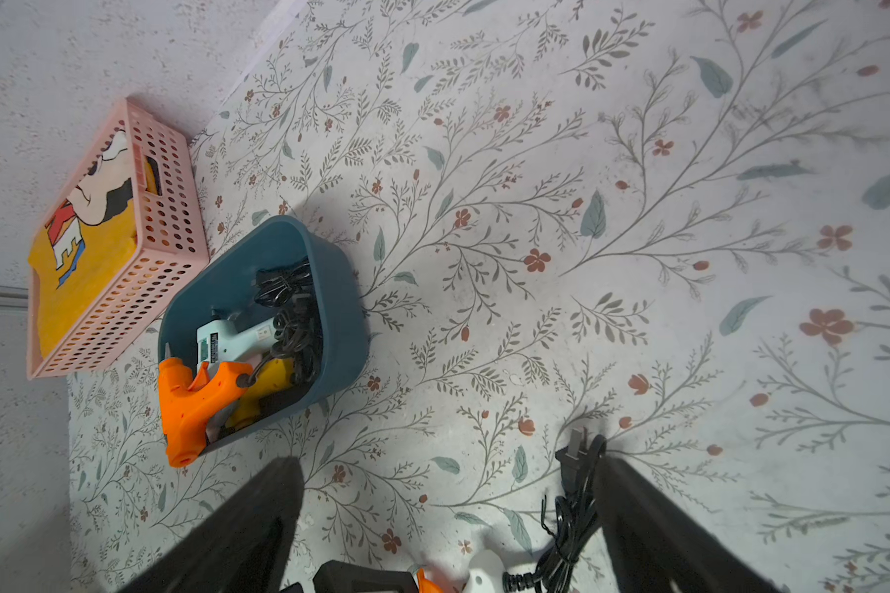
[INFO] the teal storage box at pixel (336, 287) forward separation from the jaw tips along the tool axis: 0.200 metres
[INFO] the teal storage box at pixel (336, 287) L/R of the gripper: left
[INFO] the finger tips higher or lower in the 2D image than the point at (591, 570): higher
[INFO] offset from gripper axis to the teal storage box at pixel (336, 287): left by 0.100 metres, down by 0.041 metres
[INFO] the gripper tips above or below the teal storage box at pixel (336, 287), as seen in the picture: below
